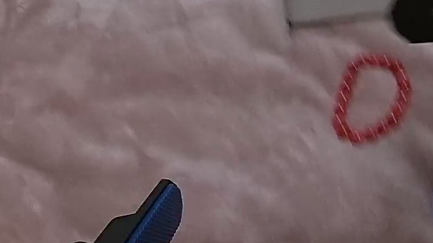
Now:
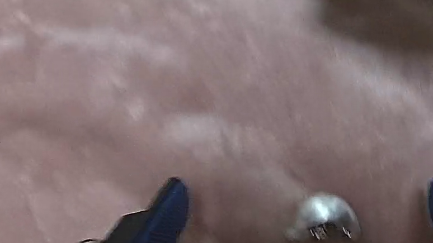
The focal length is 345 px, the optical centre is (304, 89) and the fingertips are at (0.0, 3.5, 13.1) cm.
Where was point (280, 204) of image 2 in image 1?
out of view
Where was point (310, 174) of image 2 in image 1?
out of view
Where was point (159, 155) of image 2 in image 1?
out of view
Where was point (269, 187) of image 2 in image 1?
out of view
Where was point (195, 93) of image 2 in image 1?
[295, 230]
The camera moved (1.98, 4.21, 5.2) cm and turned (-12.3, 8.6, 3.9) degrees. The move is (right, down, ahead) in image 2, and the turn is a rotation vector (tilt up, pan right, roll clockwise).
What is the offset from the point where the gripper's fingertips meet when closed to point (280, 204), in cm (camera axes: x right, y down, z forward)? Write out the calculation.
In image 1: out of view, so can't triangulate
Depth ~ 13.2 cm
Right of the camera ~ -1.0 cm
Down from the camera ~ 4.6 cm
Offset = (right, down, depth) - fingertips = (-1.0, 4.6, 13.2) - (0.0, 3.5, 13.1) = (-1.0, 1.1, 0.1) cm
Between the fingers? maybe
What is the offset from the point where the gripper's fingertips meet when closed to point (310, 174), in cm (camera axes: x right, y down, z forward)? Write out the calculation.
In image 1: out of view, so can't triangulate
Depth ~ 13.9 cm
Right of the camera = (x - centre x) * depth / focal length = (310 - 304) * 13.9 / 345 = 0.2 cm
Down from the camera = (y - centre y) * depth / focal length = (174 - 89) * 13.9 / 345 = 3.4 cm
Offset = (right, down, depth) - fingertips = (0.2, 3.4, 13.9) - (0.0, 3.5, 13.1) = (0.2, -0.1, 0.8) cm
Between the fingers? maybe
